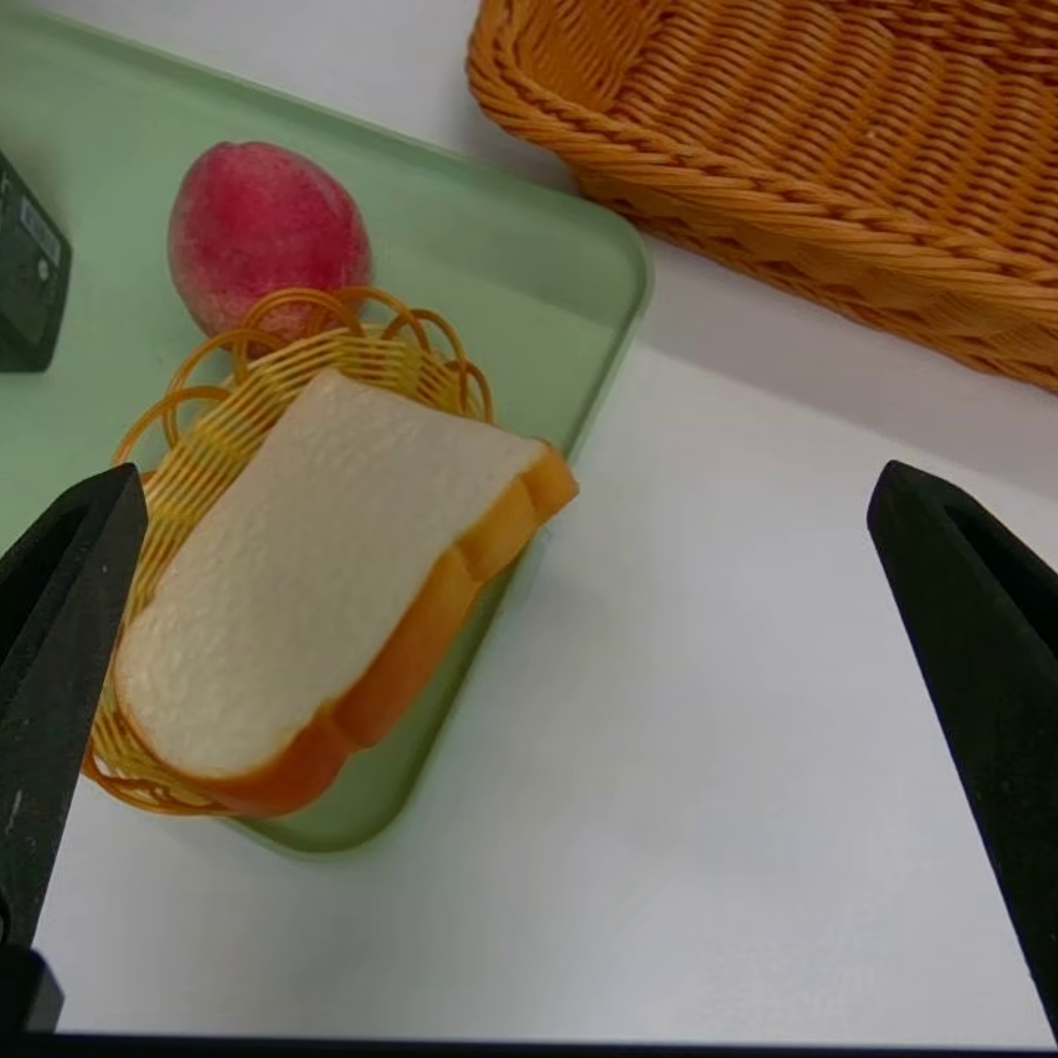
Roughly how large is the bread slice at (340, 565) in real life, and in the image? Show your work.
True span: about 12.7 cm
Edge pixels: (177, 773), (458, 417)
Span in the image = sqrt((458 - 177)^2 + (773 - 417)^2) = 454 px
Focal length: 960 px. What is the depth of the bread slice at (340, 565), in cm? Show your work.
Depth = focal length * true span / span in the image = 960 * 12.7 / 454 = 26.9 cm
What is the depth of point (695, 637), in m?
0.333
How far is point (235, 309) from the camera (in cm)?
32.6
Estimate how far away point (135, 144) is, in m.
0.411
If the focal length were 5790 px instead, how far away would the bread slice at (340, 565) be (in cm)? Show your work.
Depth = focal length * true span / span in the image = 5790 * 12.7 / 454 = 162.0 cm
